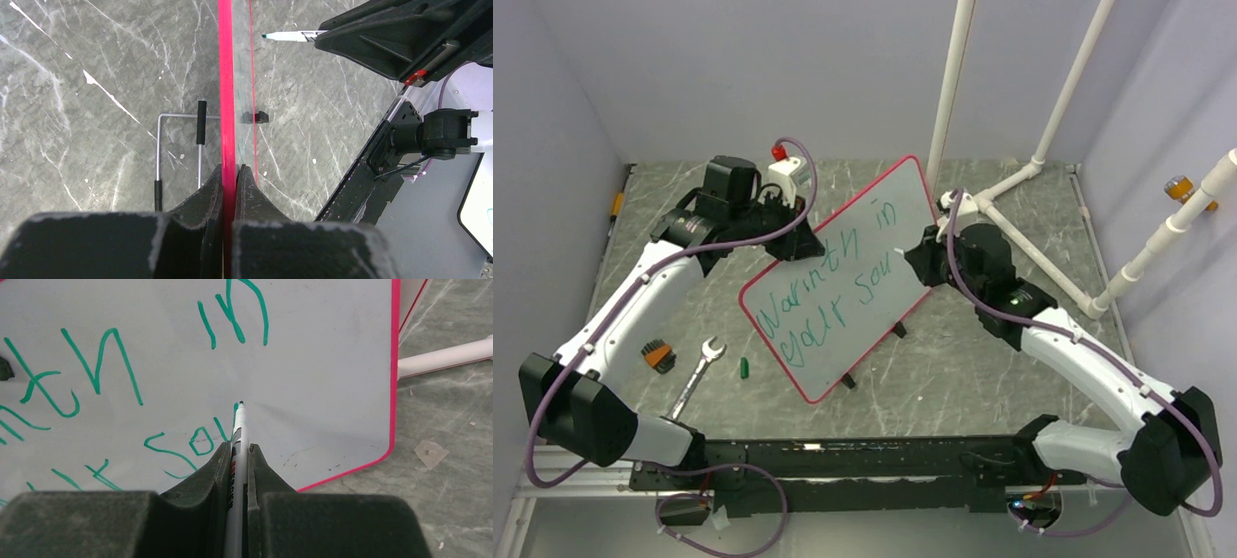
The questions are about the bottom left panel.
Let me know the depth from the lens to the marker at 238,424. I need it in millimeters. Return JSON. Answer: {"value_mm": 166}
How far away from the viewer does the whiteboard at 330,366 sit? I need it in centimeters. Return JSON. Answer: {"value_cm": 20.7}
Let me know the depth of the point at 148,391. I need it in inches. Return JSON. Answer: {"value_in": 7.5}
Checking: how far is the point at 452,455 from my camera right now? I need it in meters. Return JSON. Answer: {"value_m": 0.306}
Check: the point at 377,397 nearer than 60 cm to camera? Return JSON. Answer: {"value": true}
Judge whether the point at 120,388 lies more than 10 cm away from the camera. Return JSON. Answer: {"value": true}
